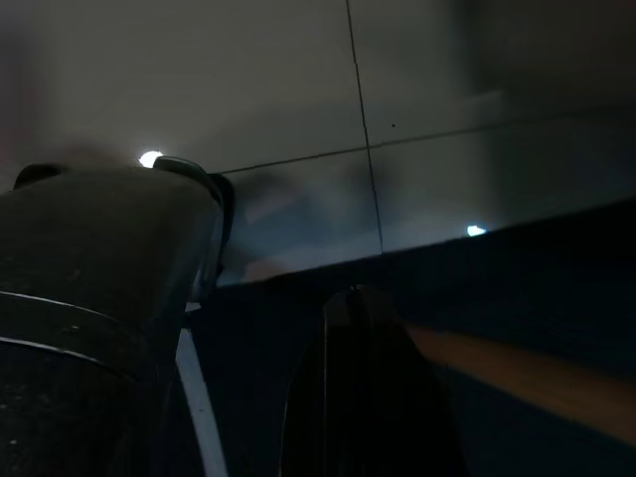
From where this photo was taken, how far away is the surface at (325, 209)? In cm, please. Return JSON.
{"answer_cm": 61.1}
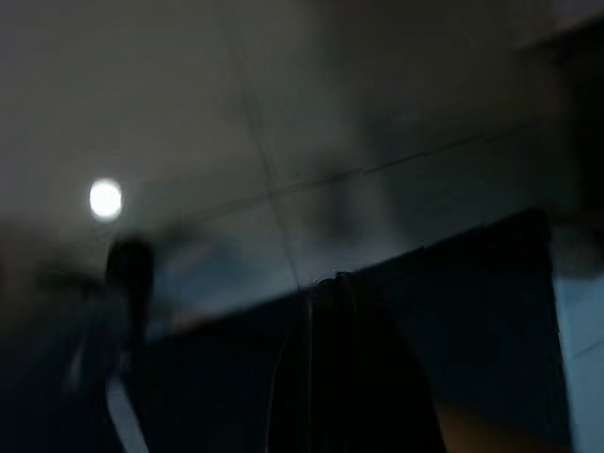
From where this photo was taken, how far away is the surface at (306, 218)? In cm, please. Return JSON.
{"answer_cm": 67.7}
